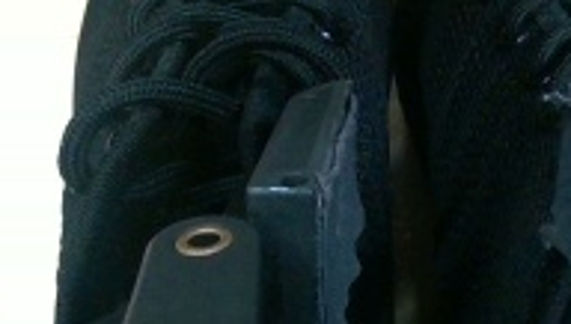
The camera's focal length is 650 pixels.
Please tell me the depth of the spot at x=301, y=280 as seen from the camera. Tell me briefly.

About 0.081 meters from the camera.

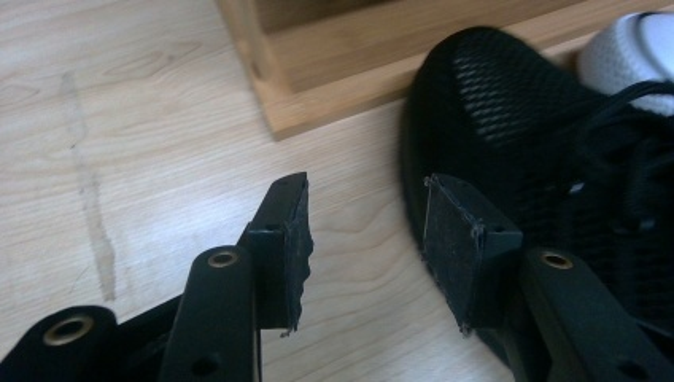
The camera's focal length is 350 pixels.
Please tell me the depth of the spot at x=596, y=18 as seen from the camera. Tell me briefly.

About 0.242 meters from the camera.

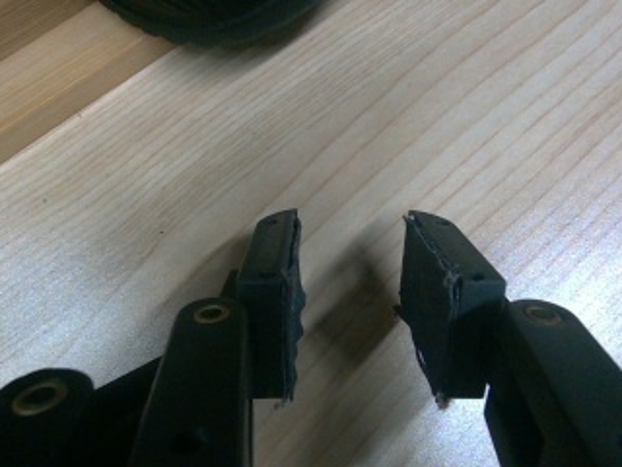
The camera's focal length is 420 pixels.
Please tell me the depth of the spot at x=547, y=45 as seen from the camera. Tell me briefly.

About 0.132 meters from the camera.

